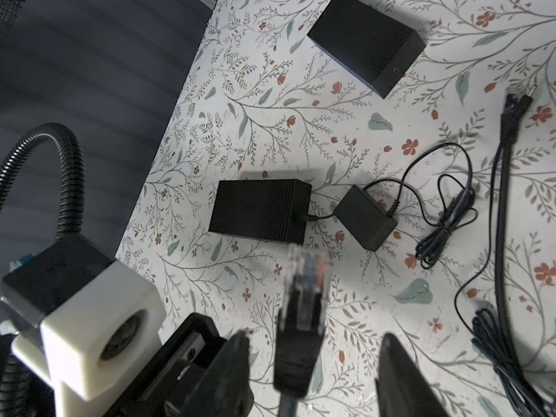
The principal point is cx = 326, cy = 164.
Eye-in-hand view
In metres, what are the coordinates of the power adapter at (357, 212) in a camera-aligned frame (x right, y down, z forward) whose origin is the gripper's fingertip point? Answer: 0.042, -0.008, 0.211
